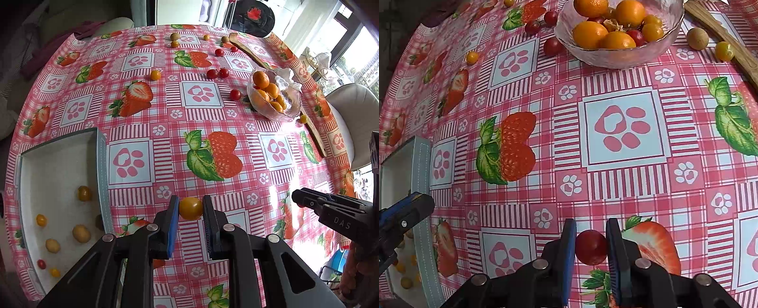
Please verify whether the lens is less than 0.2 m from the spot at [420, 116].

no

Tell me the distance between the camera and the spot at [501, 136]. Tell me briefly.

About 0.223 m from the camera.

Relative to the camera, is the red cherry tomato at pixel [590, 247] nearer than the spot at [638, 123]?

yes

